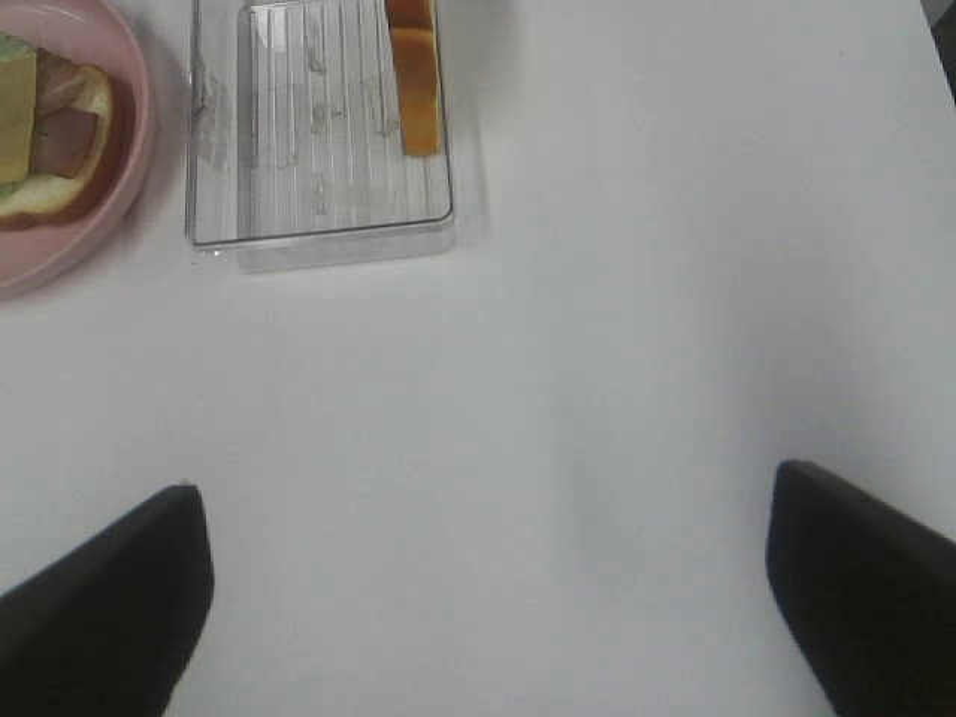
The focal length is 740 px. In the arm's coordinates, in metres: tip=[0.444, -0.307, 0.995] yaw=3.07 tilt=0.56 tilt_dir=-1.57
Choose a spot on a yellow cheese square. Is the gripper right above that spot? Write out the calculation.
Yellow cheese square: pixel (18, 73)
Spot straight below the gripper: (488, 493)
Offset right in the image ≈ -0.256 m
Offset up in the image ≈ 0.225 m
Image right, in the arm's axes = (cos(yaw), sin(yaw)) = (cos(3.07), sin(3.07)) = (-0.997, 0.072)
Image up, in the arm's axes = (-sin(yaw), cos(yaw)) = (-0.072, -0.997)
Move = offset right × image right + offset up × image up = -0.256 × (-0.997, 0.072) + 0.225 × (-0.072, -0.997) = (0.239, -0.243) m
Goal = tip + move = (0.444, -0.307) + (0.239, -0.243) = (0.683, -0.550) m
Distance to move = √(0.239² + (-0.243)²) = 0.341 m
Lined up (within 0.02 m)? 0.341 ≥ 0.02, so no
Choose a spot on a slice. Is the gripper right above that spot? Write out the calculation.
Slice: pixel (413, 44)
Spot straight below the gripper: (488, 493)
Offset right in the image ≈ -0.032 m
Offset up in the image ≈ 0.197 m
Image right, in the arm's axes = (cos(yaw), sin(yaw)) = (cos(3.07), sin(3.07)) = (-0.997, 0.072)
Image up, in the arm's axes = (-sin(yaw), cos(yaw)) = (-0.072, -0.997)
Move = offset right × image right + offset up × image up = -0.032 × (-0.997, 0.072) + 0.197 × (-0.072, -0.997) = (0.018, -0.199) m
Goal = tip + move = (0.444, -0.307) + (0.018, -0.199) = (0.462, -0.506) m
Distance to move = √(0.018² + (-0.199)²) = 0.200 m
Lined up (within 0.02 m)? 0.200 ≥ 0.02, so no
